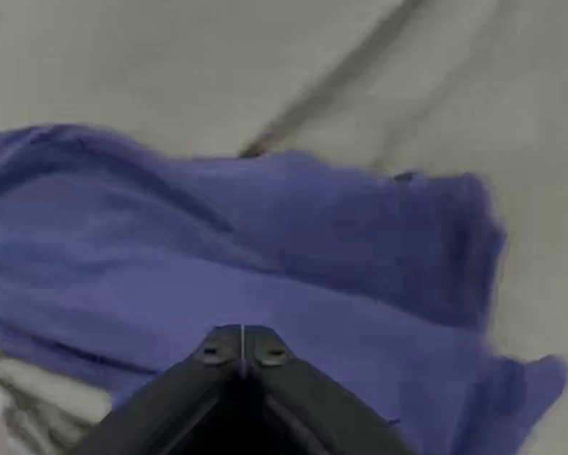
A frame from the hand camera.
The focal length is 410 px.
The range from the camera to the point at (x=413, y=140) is 10 inches.
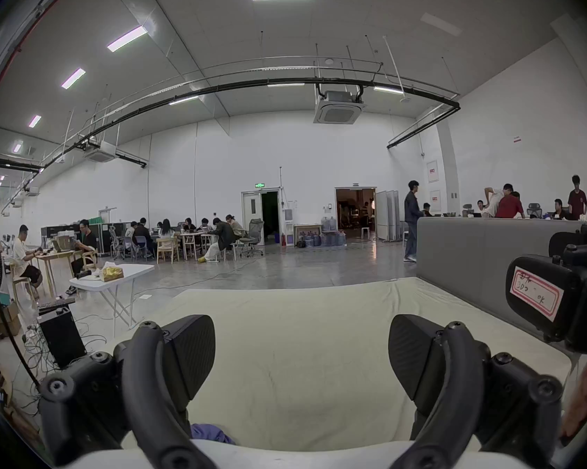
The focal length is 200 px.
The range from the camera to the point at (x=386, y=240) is 258 inches.
